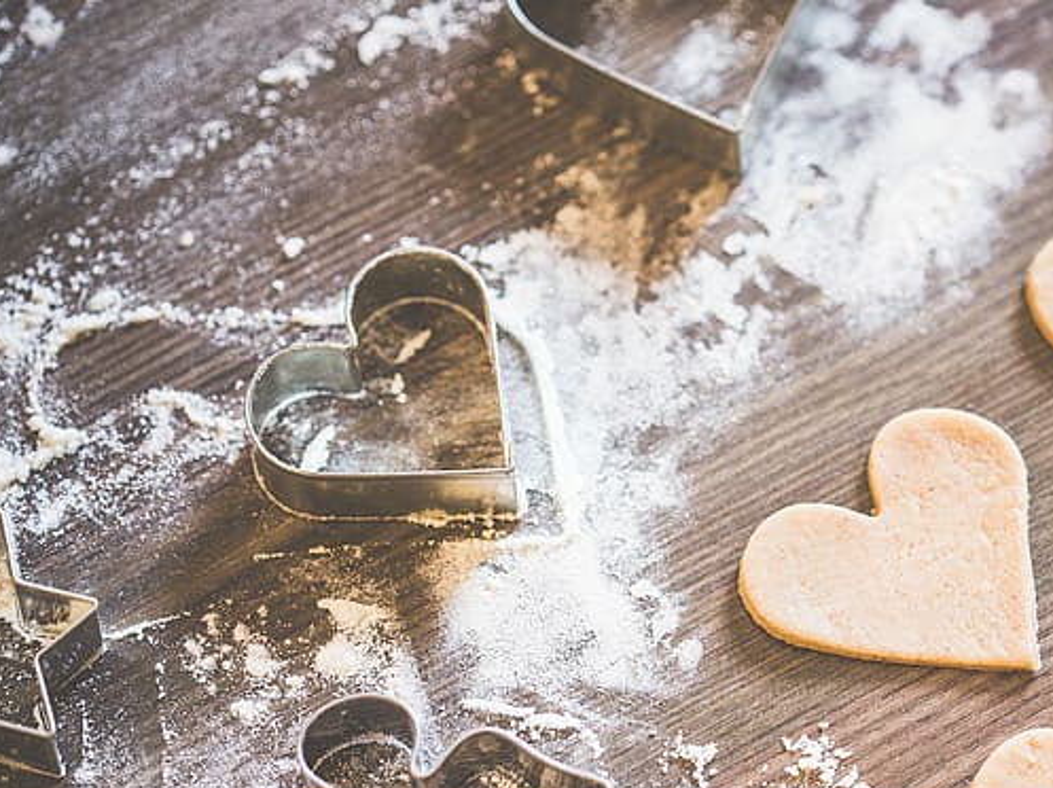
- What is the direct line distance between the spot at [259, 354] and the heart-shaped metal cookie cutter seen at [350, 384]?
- ~0.021 m.
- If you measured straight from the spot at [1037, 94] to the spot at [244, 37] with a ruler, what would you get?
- ~0.176 m.
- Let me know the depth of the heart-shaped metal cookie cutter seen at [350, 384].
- ~0.537 m.
